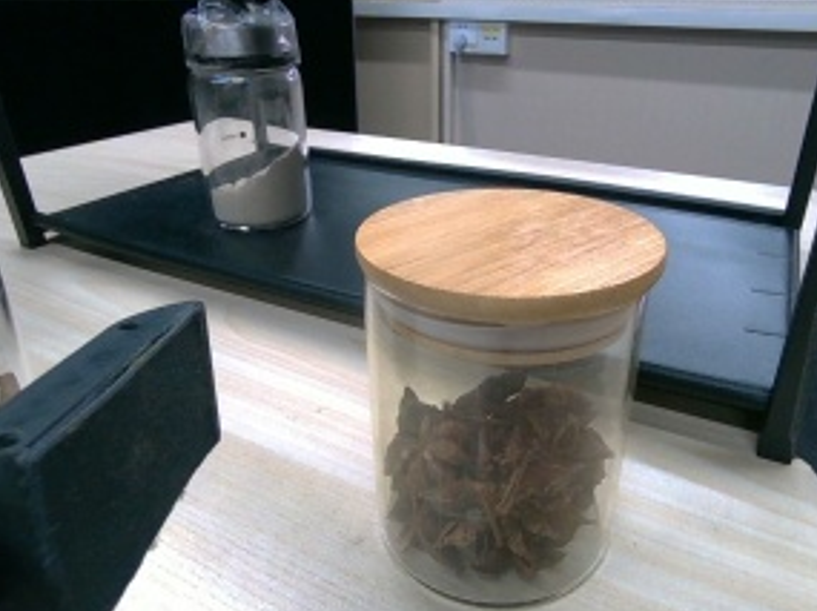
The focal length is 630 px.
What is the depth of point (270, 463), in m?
0.194
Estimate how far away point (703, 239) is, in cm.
33.5
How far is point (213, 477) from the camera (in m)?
0.188
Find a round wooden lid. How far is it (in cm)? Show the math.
Position in the image: (503, 256)
Opposite edges: (359, 256), (663, 256)
Apparent size = 663 − 359 = 304 px
Real size ≈ 6.1 cm
Distance = focal length × real size / apparent size = 630 × 6.1 / 304 = 12.6 cm
